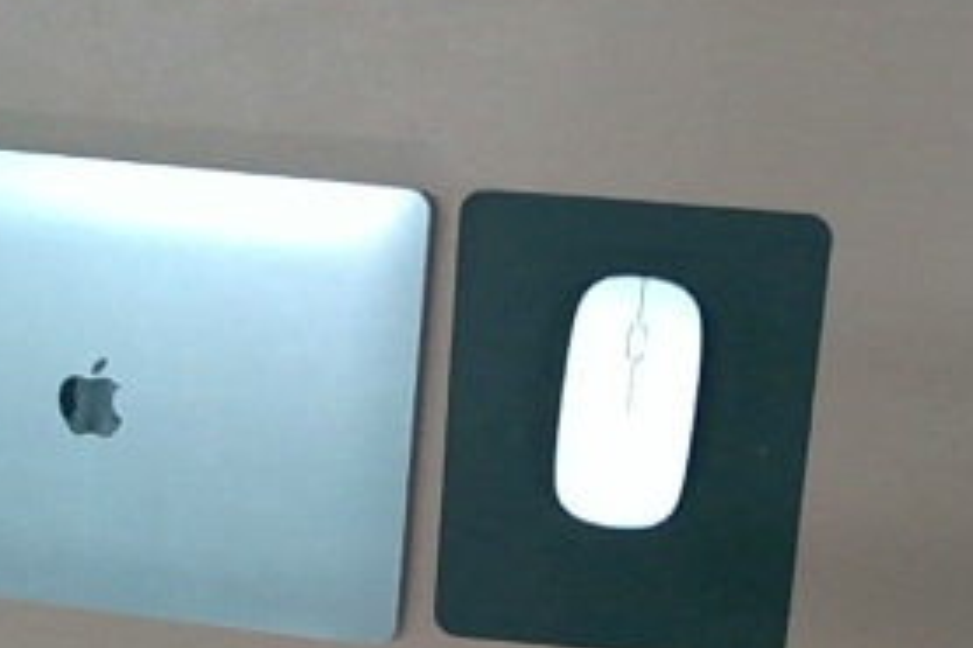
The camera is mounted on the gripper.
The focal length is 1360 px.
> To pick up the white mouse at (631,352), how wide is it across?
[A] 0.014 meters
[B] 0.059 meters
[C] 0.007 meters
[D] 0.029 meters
B
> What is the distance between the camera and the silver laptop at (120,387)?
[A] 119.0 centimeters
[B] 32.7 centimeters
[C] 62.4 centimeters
C
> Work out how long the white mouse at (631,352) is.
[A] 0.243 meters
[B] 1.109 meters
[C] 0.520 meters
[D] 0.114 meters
D
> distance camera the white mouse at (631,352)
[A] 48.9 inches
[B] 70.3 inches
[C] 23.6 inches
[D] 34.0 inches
C
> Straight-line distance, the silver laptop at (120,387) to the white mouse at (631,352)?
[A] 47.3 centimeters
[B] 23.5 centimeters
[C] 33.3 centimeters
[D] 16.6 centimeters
B
